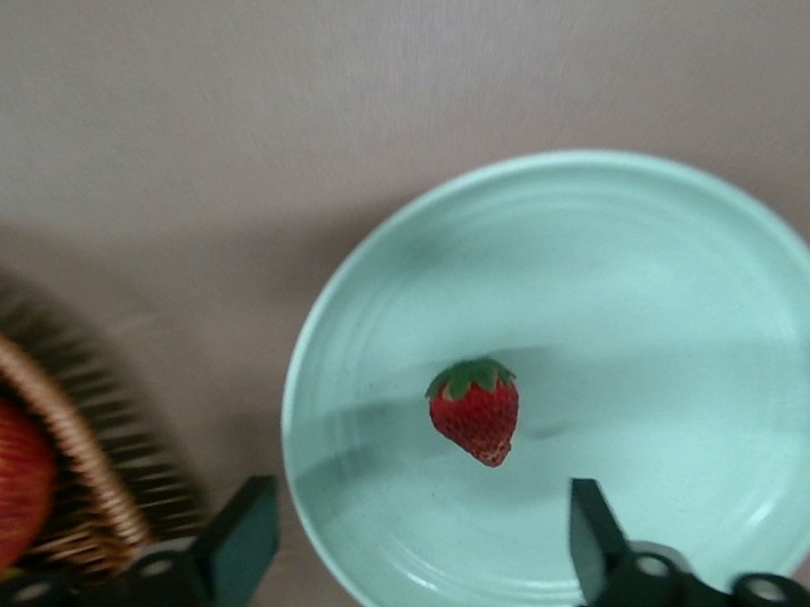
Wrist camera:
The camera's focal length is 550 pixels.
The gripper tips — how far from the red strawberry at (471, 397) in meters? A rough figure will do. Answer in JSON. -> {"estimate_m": 0.04}
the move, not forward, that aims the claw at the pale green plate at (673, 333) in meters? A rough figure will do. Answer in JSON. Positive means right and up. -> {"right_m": 0.09, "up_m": 0.04}
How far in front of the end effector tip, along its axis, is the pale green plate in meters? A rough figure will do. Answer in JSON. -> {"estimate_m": 0.04}
